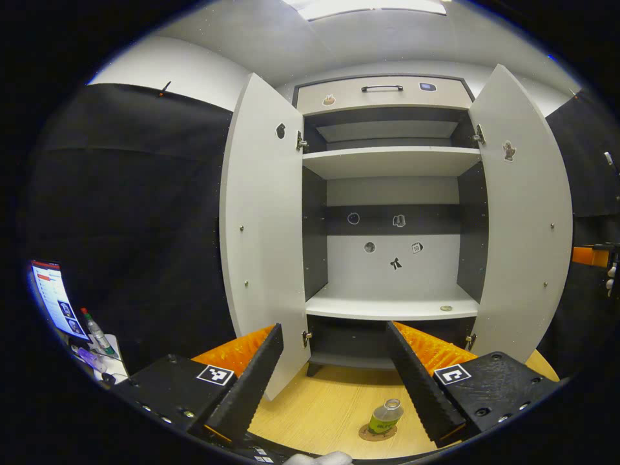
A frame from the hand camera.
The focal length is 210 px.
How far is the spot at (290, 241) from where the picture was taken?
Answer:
18.4 in
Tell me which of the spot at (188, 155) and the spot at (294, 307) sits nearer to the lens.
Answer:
The spot at (294, 307)
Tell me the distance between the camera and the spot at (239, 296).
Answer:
11.7 in
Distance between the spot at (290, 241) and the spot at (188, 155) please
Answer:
32.8 in
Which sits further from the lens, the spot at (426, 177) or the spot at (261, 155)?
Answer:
The spot at (426, 177)
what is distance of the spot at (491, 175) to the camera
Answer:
12.5 in
